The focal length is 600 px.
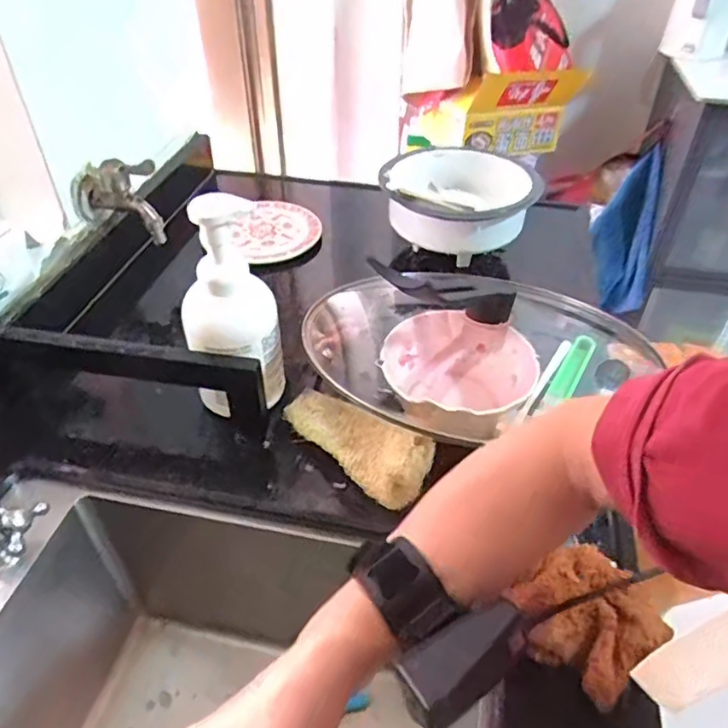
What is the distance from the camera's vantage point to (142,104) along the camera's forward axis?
1728mm

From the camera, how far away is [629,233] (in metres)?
1.53

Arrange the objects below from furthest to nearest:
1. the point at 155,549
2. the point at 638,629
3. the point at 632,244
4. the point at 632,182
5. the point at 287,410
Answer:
the point at 632,244 → the point at 632,182 → the point at 155,549 → the point at 287,410 → the point at 638,629

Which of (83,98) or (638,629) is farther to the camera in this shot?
(83,98)

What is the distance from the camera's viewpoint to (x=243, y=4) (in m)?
1.56

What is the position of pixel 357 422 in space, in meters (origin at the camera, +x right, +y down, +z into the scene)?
(-0.006, 0.054, 0.555)

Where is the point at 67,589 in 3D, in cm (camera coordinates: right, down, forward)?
(-30.2, 23.0, 61.1)

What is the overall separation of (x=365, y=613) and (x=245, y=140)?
1748mm

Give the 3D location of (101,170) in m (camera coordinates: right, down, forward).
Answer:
(-0.293, -0.216, 0.670)

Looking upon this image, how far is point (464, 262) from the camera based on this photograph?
2.493 feet

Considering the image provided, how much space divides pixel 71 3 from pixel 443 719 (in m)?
1.87

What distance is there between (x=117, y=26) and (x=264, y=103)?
425mm

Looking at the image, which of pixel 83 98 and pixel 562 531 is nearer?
pixel 562 531

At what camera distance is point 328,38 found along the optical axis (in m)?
1.75

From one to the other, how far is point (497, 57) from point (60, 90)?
47.49 inches

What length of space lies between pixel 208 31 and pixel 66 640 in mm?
1568

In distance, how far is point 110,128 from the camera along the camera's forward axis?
69.28 inches

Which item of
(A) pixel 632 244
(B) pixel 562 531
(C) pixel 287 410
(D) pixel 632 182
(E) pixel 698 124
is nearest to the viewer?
(B) pixel 562 531

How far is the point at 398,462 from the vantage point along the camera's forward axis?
19.33 inches

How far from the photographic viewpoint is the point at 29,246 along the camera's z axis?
58.1cm

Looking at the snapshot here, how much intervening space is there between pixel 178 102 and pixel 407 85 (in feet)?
2.18

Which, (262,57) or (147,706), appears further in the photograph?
(262,57)

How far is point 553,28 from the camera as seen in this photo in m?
1.33
